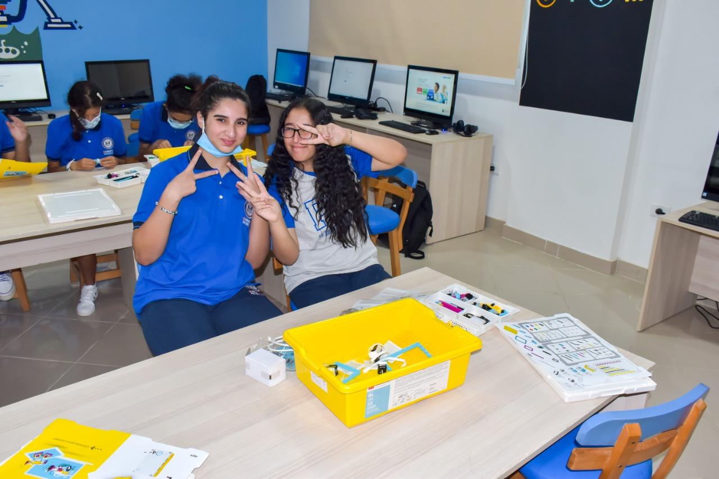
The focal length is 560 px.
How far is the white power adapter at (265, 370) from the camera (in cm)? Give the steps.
Endpoints: (245, 367), (286, 367)
Physical size ≈ 10.2 cm
Size in pixels = 286 - 245 = 41 px
Distance = focal length * physical size / size in pixels = 560 * 10.2 / 41 = 139.3 cm
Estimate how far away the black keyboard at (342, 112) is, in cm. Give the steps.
Endpoints: (329, 111), (355, 112)
Physical size ≈ 23.0 cm
Size in pixels = sqrt((355 - 329)^2 + (112 - 111)^2) = 26 px
Distance = focal length * physical size / size in pixels = 560 * 23.0 / 26 = 495.4 cm
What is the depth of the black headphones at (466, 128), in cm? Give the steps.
Endpoints: (452, 124), (475, 133)
Physical size ≈ 19.0 cm
Size in pixels = sqrt((475 - 452)^2 + (133 - 124)^2) = 25 px
Distance = focal length * physical size / size in pixels = 560 * 19.0 / 25 = 425.6 cm
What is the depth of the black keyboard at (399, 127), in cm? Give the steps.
Endpoints: (379, 121), (425, 132)
Physical size ≈ 36.9 cm
Size in pixels = sqrt((425 - 379)^2 + (132 - 121)^2) = 47 px
Distance = focal length * physical size / size in pixels = 560 * 36.9 / 47 = 439.7 cm
